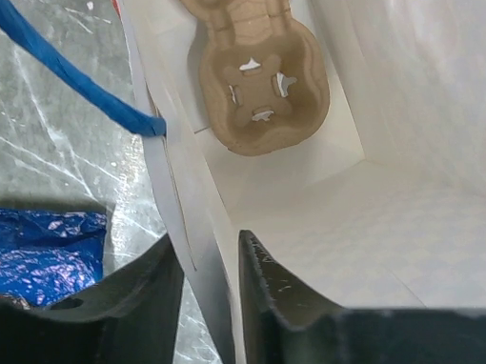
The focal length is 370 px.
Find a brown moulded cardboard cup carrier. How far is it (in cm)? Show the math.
Position in the image: (264, 86)
Opposite edges: (201, 62), (311, 34)
Apparent size = √((311 − 201)² + (62 − 34)²) = 114 px
Physical size ≈ 9.2 cm
Depth = focal length × physical size ÷ apparent size = 370 × 9.2 ÷ 114 = 29.9 cm
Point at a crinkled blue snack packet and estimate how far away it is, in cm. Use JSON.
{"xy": [38, 257], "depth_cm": 33.7}
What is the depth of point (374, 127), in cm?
32.8
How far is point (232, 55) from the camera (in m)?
0.305
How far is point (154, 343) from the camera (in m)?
0.086
